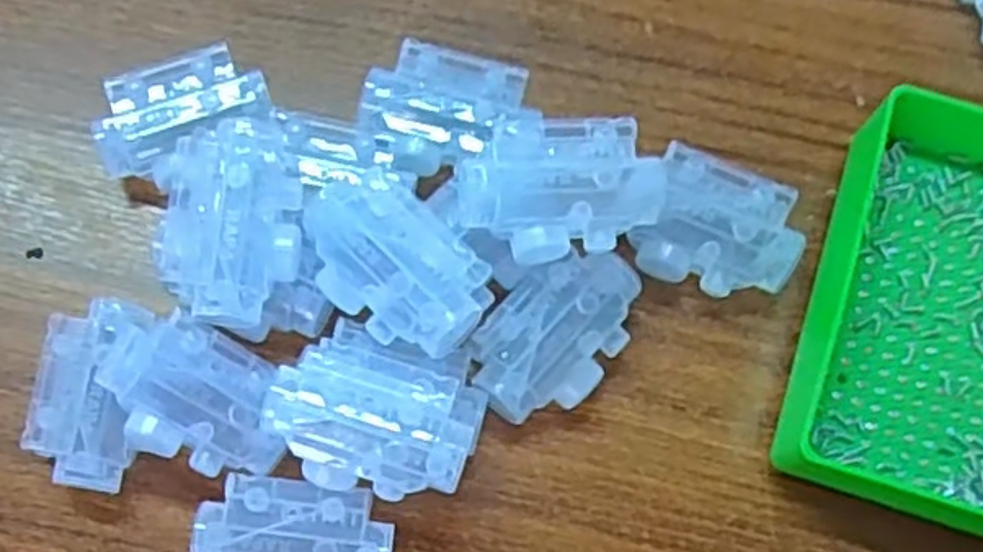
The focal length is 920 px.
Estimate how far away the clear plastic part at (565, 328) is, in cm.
34.1
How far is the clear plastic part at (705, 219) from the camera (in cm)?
35.1
